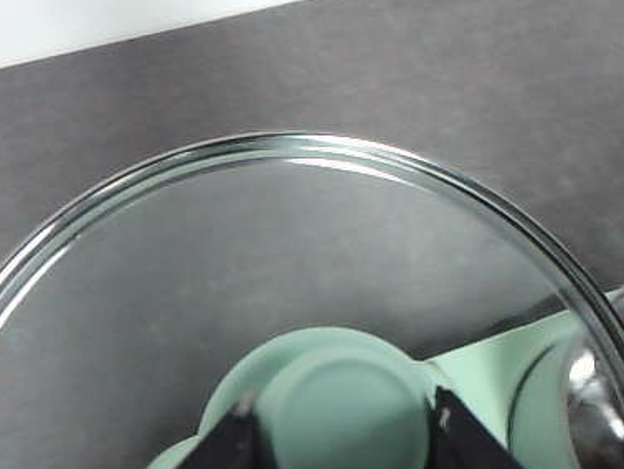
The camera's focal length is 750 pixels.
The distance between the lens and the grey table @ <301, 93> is 558 mm.
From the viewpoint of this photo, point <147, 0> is 546 mm away.
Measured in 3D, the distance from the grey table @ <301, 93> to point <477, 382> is 257 mm.
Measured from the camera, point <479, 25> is 596 mm away.
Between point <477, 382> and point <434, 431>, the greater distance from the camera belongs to point <477, 382>.
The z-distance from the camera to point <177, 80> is 559 mm.
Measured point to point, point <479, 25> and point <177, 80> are 241 mm apart.
